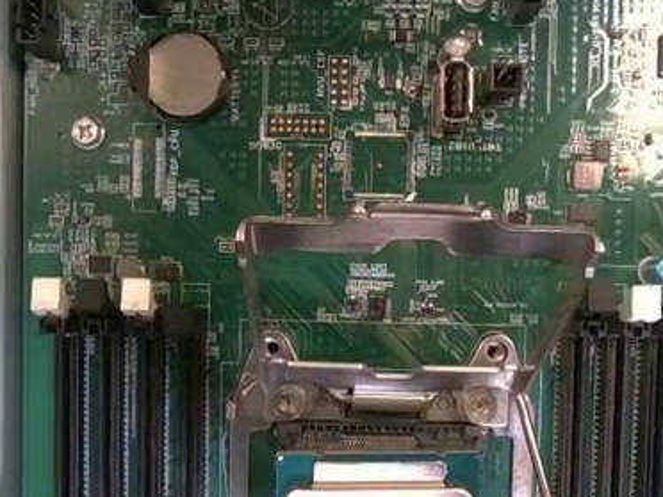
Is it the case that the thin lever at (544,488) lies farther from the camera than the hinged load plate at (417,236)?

Yep.

